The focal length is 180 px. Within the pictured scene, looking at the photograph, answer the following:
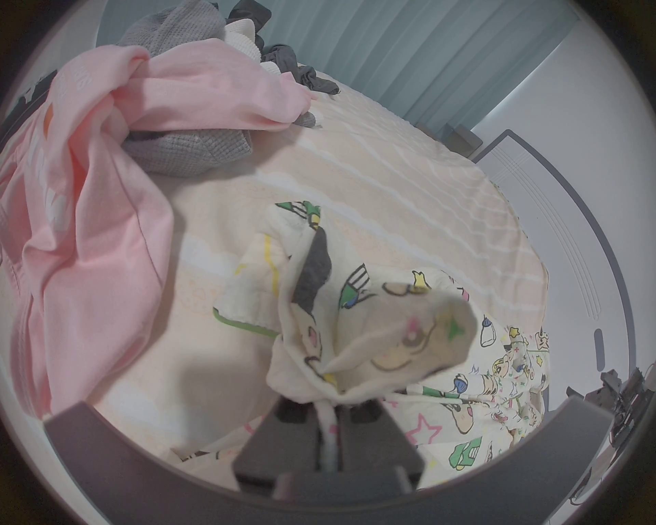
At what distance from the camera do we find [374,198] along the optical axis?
172 millimetres

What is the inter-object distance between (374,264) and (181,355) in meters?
0.127

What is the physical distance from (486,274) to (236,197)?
0.358 m

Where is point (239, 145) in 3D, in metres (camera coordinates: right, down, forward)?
(-0.053, -0.072, 0.089)

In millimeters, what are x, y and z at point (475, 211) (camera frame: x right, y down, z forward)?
(390, -134, 369)

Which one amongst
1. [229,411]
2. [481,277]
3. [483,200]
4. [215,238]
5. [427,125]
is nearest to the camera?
[229,411]

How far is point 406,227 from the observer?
17.5cm

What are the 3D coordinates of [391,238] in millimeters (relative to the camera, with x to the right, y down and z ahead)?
(58, -22, 153)

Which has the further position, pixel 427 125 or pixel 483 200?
pixel 427 125

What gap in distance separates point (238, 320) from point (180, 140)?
0.322 ft

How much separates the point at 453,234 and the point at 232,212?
28.8 cm

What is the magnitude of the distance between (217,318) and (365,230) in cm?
11.9

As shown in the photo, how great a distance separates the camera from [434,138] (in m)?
0.987

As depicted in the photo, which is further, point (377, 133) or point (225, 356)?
point (377, 133)

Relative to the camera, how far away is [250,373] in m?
0.067

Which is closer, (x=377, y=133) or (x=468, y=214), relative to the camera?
(x=377, y=133)

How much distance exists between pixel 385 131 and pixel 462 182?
0.291 m

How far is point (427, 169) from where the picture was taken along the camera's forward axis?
1.123ft

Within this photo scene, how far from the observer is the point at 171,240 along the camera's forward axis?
0.072 m

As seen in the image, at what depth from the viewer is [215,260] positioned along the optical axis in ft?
0.264

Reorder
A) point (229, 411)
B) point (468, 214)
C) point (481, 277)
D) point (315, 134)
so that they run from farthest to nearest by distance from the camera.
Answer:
point (468, 214) → point (481, 277) → point (315, 134) → point (229, 411)

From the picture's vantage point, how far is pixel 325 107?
26.6 cm

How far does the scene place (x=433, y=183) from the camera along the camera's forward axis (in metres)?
0.316
